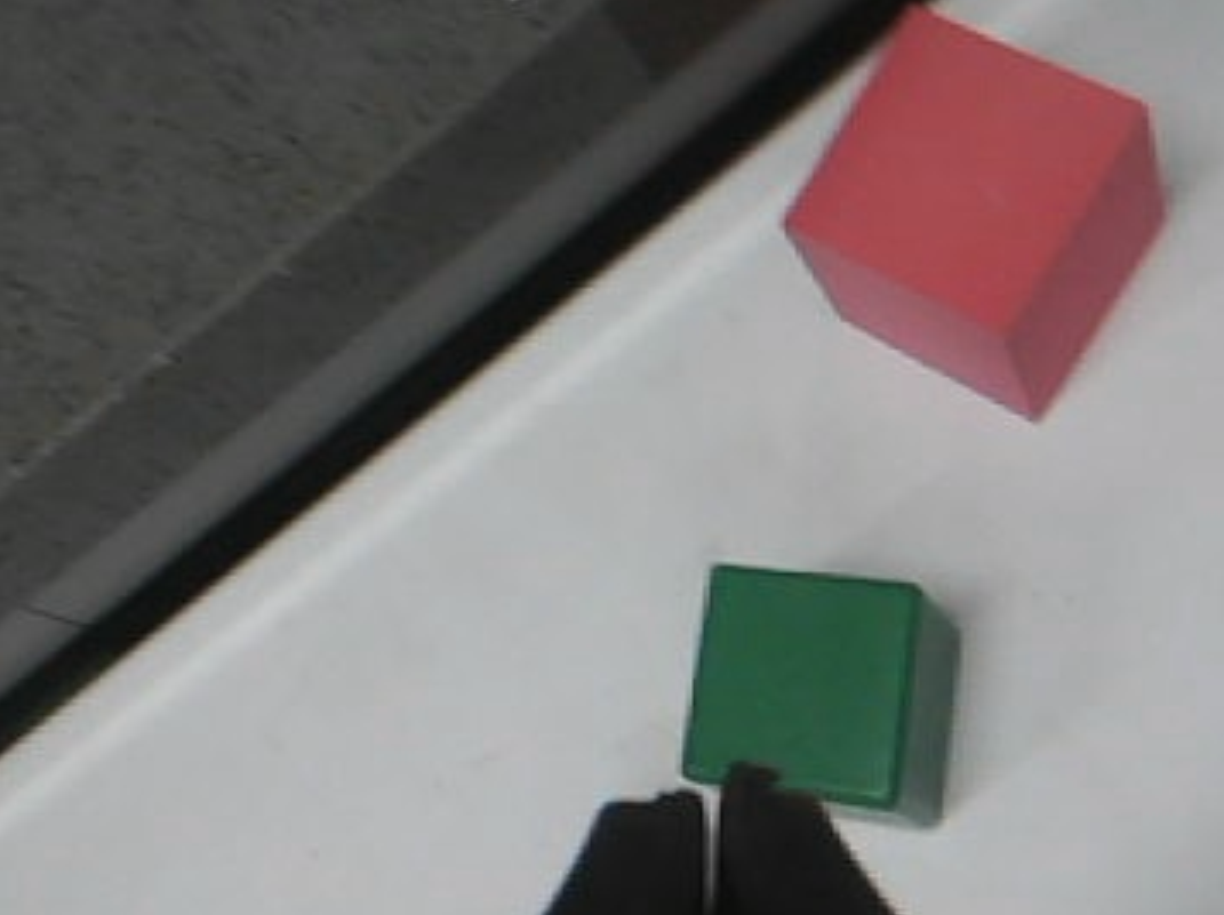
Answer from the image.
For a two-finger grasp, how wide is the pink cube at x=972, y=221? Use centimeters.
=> 7.8
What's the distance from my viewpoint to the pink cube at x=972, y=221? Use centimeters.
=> 36.9
